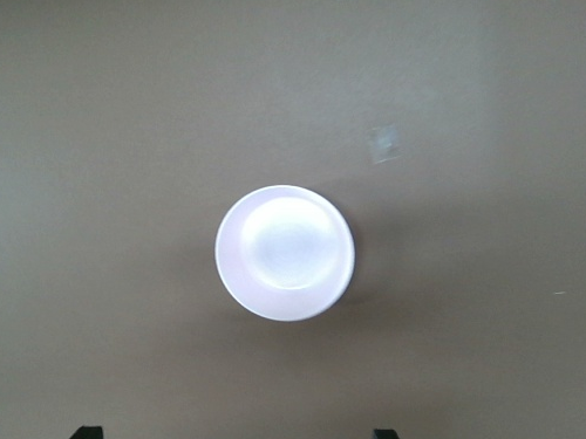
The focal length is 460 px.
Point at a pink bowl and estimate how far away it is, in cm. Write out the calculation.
Location: (284, 252)
Edge pixels: (215, 253), (355, 253)
Apparent size = 355 - 215 = 140 px
True size ≈ 12.5 cm
Distance from the camera = focal length · true size / apparent size = 460 · 12.5 / 140 = 41.1 cm
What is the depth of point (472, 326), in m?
0.423
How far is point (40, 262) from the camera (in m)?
0.475
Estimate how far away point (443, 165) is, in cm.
39.7
